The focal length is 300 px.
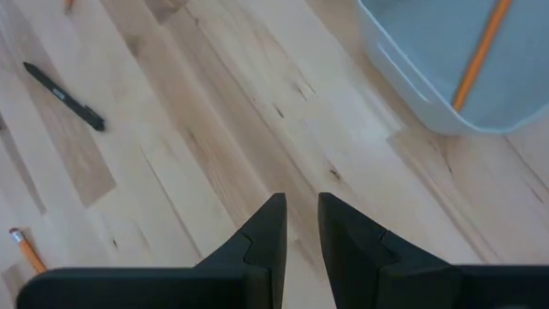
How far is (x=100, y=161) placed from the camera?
1.060 feet

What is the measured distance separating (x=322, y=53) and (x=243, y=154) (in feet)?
0.39

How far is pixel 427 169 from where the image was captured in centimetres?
25.3

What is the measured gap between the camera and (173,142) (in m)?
0.31

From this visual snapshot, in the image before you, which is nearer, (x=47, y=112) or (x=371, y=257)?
(x=371, y=257)

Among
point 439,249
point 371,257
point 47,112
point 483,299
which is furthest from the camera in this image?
point 47,112

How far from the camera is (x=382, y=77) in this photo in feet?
0.87

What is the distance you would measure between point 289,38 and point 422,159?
0.16m

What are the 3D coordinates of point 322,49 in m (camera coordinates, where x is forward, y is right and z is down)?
(0.281, 0.045, -0.097)

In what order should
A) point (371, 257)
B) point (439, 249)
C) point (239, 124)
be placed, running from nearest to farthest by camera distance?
point (371, 257)
point (439, 249)
point (239, 124)

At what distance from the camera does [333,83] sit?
0.905ft

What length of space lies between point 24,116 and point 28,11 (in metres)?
0.13

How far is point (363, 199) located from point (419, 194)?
0.149 feet

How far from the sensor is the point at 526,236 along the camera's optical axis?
0.767ft

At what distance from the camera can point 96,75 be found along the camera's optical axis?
33.4 cm

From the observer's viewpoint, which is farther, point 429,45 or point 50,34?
point 50,34

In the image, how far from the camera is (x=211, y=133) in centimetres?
29.8

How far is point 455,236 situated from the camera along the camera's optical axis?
24.4cm

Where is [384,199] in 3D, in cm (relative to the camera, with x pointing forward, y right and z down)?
(25.8, 9.3, 3.8)

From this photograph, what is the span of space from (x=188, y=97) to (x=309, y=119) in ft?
0.41

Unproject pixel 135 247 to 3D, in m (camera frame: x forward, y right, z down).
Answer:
(0.305, -0.140, 0.094)

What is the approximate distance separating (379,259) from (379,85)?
232mm

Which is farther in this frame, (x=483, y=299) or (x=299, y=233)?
(x=299, y=233)
